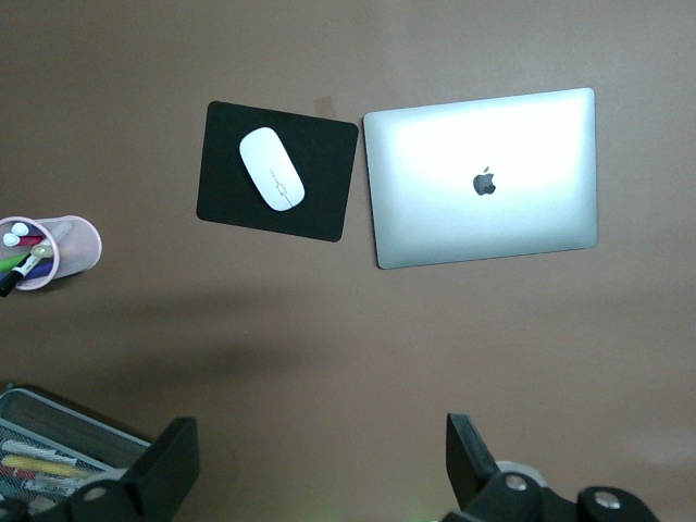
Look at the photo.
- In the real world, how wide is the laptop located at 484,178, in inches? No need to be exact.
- About 8 in, judging by the image.
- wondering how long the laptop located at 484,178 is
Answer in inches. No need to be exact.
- I'd put the laptop located at 484,178 at 12 in.
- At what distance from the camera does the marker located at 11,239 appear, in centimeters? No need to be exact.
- About 49 cm from the camera.
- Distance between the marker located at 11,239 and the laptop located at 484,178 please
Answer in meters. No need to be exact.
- About 0.59 m.
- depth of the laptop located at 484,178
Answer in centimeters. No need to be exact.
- Maybe 57 cm.
